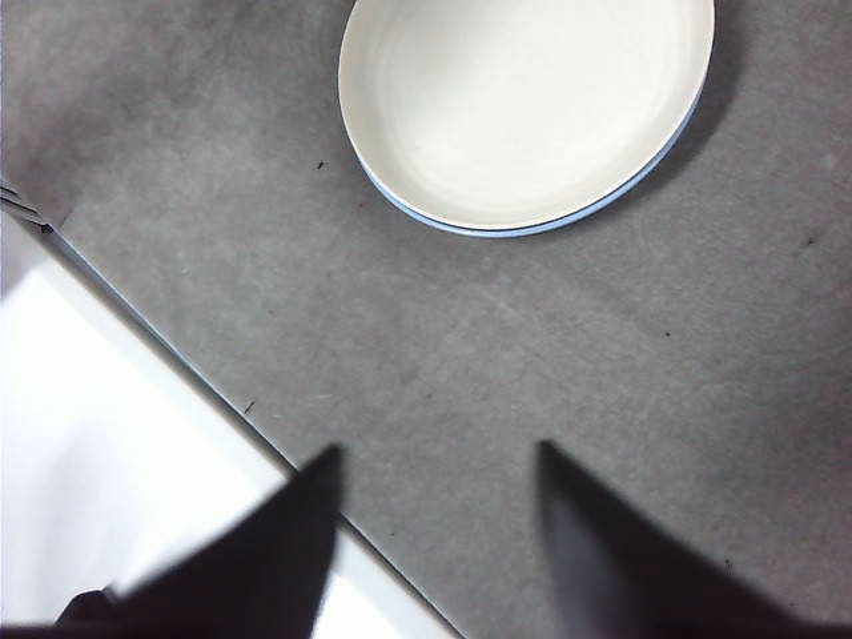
If the end effector should aim straight at the white plate near (501, 116), what in-plane move is needed?
Answer: right by 0.037 meters, up by 0.055 meters
How far ahead along the tool axis is the white plate near (501, 116) from the TCP?
Answer: 0.258 meters
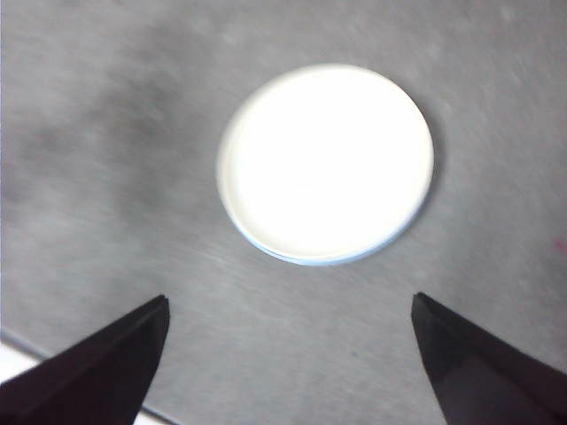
How far ahead along the tool axis is the white plate near (325, 163) from the TCP?
Answer: 0.294 meters
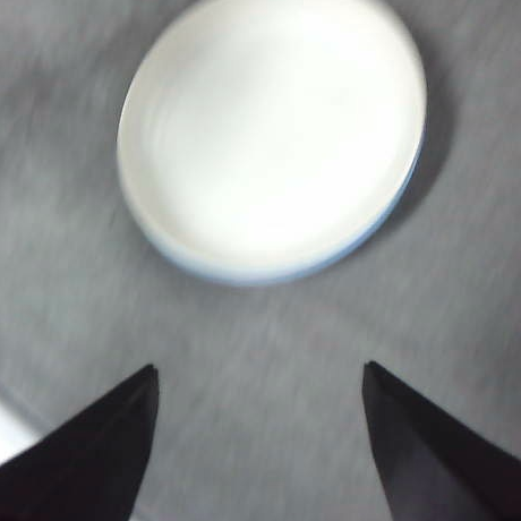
How far ahead along the tool axis is the white plate near (270, 128) from the TCP?
Answer: 0.251 meters
